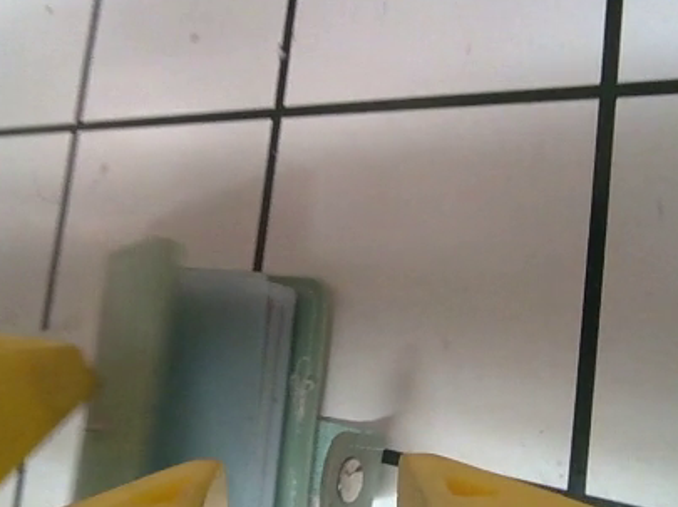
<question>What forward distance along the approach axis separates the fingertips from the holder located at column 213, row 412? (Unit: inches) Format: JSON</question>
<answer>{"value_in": 3.2}</answer>
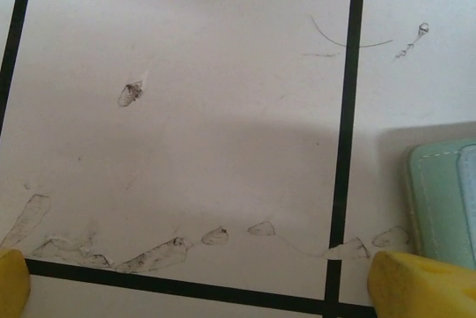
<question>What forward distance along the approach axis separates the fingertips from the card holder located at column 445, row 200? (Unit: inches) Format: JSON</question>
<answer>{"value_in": 0.4}</answer>
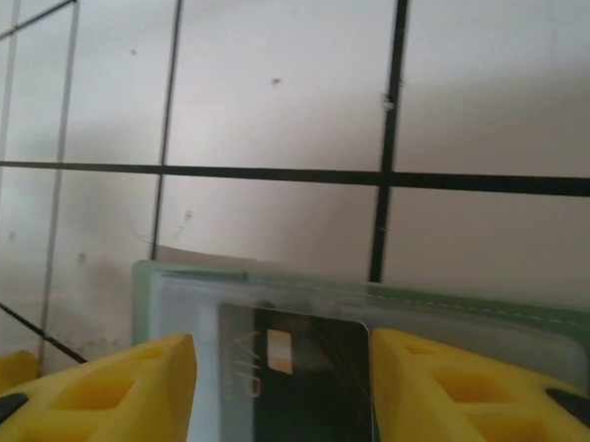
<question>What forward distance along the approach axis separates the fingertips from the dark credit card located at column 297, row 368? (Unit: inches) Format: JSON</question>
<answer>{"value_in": 0.5}</answer>
